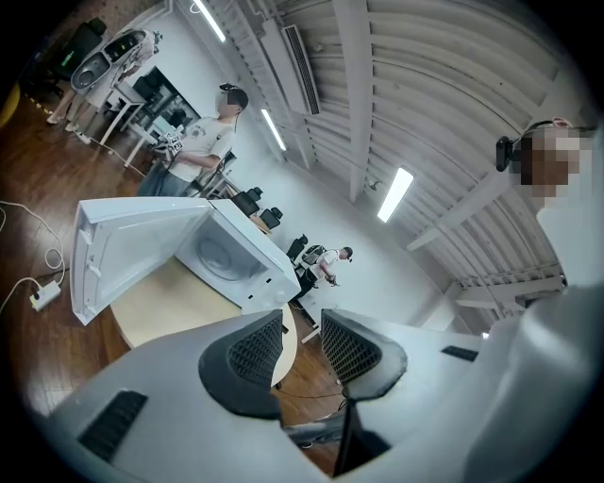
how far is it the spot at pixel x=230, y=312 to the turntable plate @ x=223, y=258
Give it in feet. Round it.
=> about 1 foot
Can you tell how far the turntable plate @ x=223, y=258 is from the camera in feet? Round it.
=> about 2 feet
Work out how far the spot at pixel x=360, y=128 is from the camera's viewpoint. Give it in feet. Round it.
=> about 5 feet
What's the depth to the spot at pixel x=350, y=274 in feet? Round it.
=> about 10 feet
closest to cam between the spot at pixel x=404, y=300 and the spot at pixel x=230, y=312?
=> the spot at pixel x=230, y=312
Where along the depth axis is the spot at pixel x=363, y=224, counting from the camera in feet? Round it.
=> about 10 feet
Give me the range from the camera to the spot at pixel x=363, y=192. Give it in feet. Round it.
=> about 11 feet
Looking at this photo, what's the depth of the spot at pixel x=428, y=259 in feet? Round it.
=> about 8 feet
